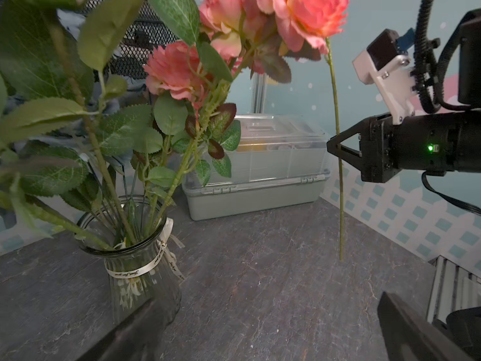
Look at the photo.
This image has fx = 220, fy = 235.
end effector tip to the vase at 143,278 distance (inches) = 10.6
